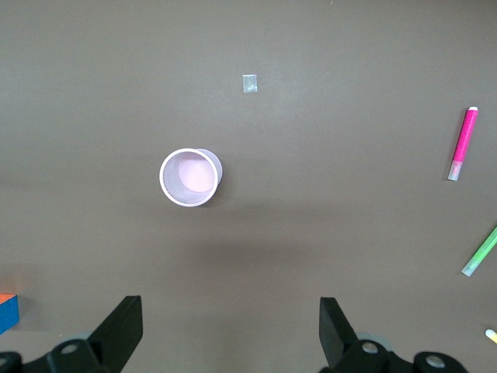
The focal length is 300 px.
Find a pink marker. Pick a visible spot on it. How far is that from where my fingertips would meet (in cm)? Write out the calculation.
Where the fingertips would meet: at (232, 303), depth: about 16.4 cm
Pink marker: at (471, 114), depth: about 51.5 cm
Forward = object depth - fingertip depth = 51.5 - 16.4 = 35.1 cm
Right of the fingertips: about 39.1 cm
Down from the fingertips: about -19.2 cm
Distance = sqrt(forward^2 + right^2 + down^2) = sqrt(35.1^2 + 39.1^2 + (-19.2)^2) = 55.9 cm
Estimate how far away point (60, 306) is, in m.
0.608
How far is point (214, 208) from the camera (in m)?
0.562
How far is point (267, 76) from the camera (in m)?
0.514
